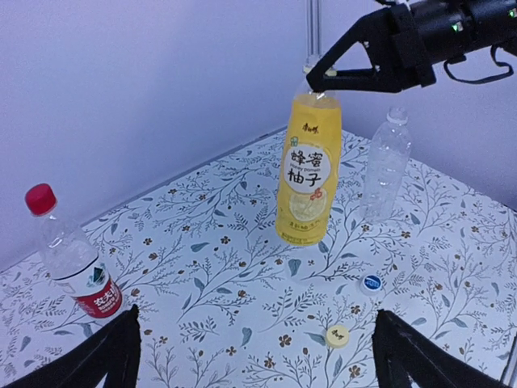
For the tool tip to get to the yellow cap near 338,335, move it 4.0 inches right, 8.0 inches down and 5.2 inches forward.
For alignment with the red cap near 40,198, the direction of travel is left.
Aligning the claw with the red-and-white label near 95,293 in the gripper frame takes 7.6 inches left and 5.7 inches down.
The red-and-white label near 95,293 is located 10.9 inches from the end effector's fingertips.
